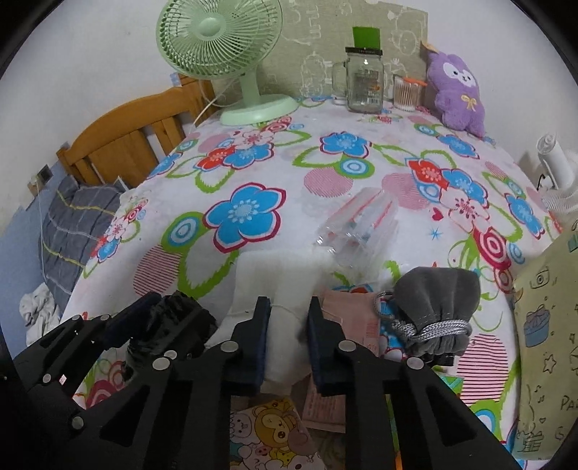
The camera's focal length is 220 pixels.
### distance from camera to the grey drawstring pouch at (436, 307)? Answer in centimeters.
~9.8 cm

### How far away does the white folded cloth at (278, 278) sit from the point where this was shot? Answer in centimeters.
~12.9 cm

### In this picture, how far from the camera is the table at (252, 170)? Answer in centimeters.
~26.2 cm

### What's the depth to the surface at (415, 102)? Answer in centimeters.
~36.4 cm

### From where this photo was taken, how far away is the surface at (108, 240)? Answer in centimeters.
~22.5 cm

